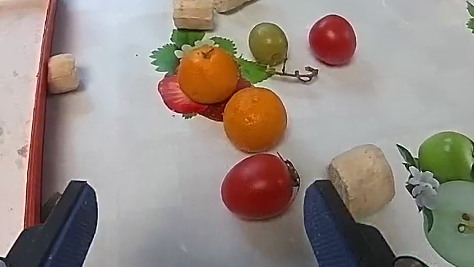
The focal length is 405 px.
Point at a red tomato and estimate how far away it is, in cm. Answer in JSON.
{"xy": [332, 38], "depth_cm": 25.2}
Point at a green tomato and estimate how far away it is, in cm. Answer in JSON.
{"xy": [267, 42], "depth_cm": 25.4}
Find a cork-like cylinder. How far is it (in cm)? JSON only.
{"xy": [362, 180], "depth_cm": 17.3}
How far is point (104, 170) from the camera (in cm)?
21.5
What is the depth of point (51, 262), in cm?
7.9
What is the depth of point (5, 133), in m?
0.231
